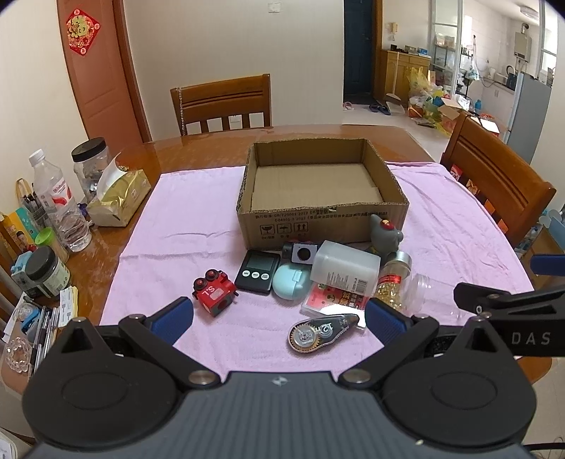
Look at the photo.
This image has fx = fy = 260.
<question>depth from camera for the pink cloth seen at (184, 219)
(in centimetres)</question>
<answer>Close to 47.2 cm.</answer>
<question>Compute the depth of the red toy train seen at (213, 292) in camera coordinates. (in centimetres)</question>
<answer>Estimated at 32.6 cm.</answer>
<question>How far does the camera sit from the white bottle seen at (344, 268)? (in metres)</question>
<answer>That's 0.316 m.</answer>
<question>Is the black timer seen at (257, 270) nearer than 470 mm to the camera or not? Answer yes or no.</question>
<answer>yes</answer>
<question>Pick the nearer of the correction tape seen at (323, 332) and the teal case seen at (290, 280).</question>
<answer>Should be the correction tape.</answer>
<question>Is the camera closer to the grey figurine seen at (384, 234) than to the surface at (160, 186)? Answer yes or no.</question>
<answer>yes</answer>
